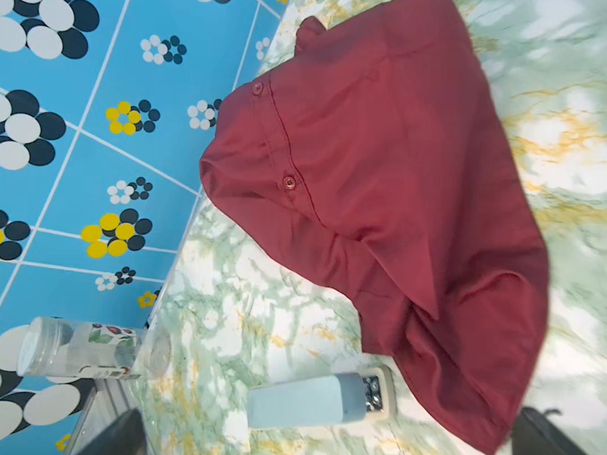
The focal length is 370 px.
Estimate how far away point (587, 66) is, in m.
0.29
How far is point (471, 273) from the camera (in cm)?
29.9
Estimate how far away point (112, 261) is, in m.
0.62
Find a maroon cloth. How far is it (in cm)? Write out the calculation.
Position in the image: (358, 167)
Edges: (290, 60), (547, 309)
Size in pixels = sqrt((547 - 290)^2 + (309 - 60)^2) = 358 px
True size: about 28.2 cm
Distance = focal length * true size / size in pixels = 370 * 28.2 / 358 = 29.1 cm
